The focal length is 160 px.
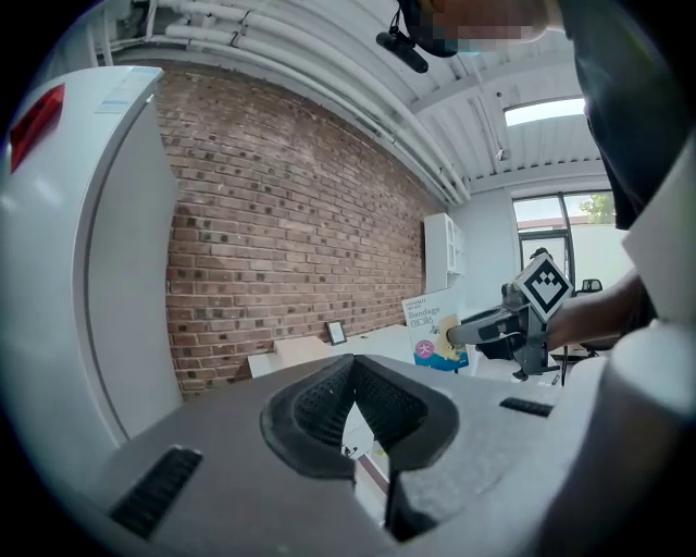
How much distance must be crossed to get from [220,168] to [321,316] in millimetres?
979

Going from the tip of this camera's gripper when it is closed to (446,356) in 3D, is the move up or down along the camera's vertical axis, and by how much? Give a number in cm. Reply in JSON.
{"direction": "down", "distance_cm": 7.7}

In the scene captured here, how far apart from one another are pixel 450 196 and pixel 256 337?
300.7 cm

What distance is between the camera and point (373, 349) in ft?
2.97

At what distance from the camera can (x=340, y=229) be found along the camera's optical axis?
107.0 cm

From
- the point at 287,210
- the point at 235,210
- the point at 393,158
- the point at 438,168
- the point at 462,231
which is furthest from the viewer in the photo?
the point at 462,231

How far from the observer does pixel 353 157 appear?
1.14m

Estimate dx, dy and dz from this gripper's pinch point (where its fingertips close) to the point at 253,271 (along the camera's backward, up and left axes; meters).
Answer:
(-0.624, 0.083, 0.467)

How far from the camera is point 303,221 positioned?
35.51 inches

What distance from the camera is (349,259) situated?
112.1 centimetres

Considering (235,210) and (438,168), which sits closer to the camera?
(235,210)

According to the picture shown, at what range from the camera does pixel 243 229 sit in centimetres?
69.4

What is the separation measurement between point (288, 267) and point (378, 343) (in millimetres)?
721

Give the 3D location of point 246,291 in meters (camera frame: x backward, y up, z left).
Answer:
(-0.711, -0.065, 0.489)

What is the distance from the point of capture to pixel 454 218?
2.50 m

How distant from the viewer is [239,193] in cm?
66.9

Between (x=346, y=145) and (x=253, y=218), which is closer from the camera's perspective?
(x=253, y=218)

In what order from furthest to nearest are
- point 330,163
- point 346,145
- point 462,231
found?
point 462,231, point 346,145, point 330,163

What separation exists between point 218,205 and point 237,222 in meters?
0.13

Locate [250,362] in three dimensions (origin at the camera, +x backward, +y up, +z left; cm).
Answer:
(-64.6, -39.7, 45.3)

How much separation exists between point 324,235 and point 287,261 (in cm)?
29.0

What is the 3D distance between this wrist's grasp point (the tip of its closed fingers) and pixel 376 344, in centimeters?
97.2

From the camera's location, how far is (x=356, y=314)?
3.807 feet

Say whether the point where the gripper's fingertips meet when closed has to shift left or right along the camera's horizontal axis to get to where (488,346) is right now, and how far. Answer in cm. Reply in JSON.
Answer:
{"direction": "right", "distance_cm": 21.3}

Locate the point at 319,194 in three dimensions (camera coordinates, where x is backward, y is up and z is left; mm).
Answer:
(-957, 524, 183)

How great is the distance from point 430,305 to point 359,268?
36.95 inches

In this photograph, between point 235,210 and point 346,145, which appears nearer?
point 235,210
